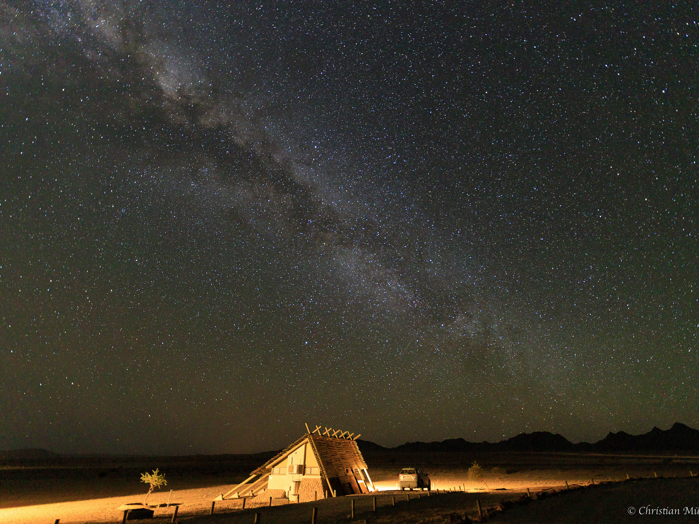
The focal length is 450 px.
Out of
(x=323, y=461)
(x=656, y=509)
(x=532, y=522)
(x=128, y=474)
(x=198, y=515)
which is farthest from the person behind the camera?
(x=128, y=474)

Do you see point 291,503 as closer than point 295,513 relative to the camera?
No

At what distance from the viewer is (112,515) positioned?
27.1 meters

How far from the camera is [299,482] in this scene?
94.4ft

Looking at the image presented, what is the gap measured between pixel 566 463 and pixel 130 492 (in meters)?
64.3

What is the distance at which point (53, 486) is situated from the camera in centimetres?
5443

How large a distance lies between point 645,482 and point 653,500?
42.6 ft

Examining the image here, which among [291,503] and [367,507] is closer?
[367,507]

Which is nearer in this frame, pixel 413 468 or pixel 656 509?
pixel 656 509

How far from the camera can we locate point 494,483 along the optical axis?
41.7 m

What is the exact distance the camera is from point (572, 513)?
1762 centimetres

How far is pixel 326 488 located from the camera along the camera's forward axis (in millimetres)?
28114

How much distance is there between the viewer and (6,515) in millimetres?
30083

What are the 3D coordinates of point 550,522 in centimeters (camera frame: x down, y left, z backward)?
(927, -705, -1560)

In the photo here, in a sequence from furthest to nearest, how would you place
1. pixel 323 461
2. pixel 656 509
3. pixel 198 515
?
pixel 323 461 → pixel 198 515 → pixel 656 509

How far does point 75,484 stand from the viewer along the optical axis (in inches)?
2226

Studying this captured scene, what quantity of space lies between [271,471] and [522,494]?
1604cm

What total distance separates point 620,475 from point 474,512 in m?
37.3

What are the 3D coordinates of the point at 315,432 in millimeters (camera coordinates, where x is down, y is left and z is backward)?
(12262, 2370, -31384)

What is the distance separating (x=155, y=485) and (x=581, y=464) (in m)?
61.5

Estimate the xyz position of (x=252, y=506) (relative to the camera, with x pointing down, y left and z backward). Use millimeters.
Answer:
(15497, 6063, -27782)

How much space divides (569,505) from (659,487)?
11.4m

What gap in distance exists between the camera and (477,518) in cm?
1615
